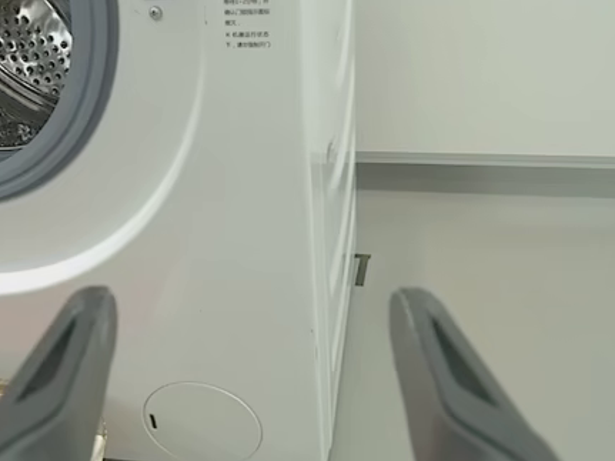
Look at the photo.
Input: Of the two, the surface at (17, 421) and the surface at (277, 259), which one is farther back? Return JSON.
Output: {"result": "surface at (277, 259)"}
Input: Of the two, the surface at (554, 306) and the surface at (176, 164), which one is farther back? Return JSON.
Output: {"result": "surface at (554, 306)"}
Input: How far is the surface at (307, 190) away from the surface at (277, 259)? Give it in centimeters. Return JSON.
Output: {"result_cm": 5.9}
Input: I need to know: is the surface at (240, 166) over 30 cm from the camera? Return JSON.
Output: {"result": true}
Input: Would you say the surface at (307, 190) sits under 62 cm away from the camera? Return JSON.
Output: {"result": true}
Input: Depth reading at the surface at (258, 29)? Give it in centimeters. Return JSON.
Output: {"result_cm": 43.2}
